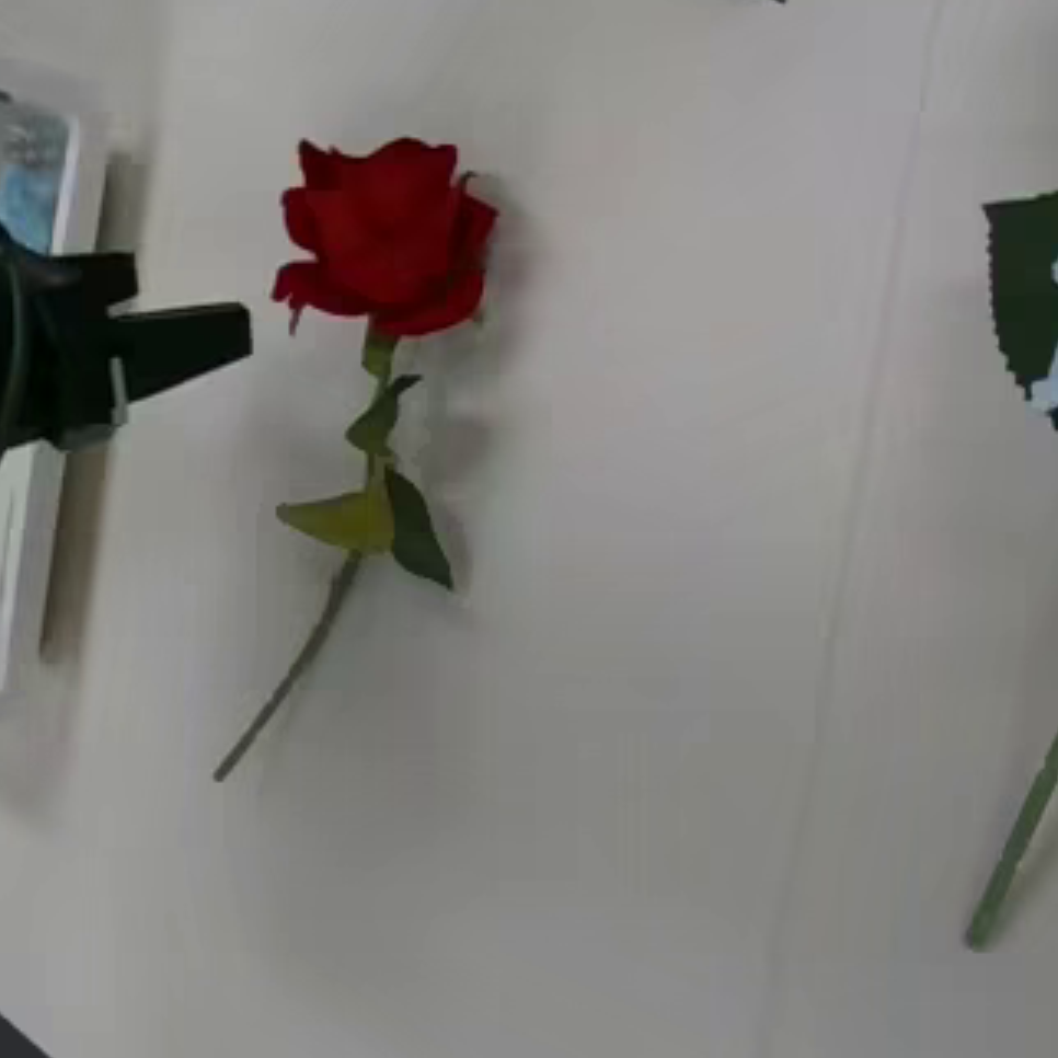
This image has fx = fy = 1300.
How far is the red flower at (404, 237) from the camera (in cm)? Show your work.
Actual size ≈ 8.5 cm
Edges: (287, 222), (486, 249)
Size in the image = sqrt((486 - 287)^2 + (249 - 222)^2) = 201 px
Depth = focal length * actual size / size in the image = 1300 * 8.5 / 201 = 55.0 cm
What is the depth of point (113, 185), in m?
0.74
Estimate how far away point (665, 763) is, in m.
0.46
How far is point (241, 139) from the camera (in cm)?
65.5
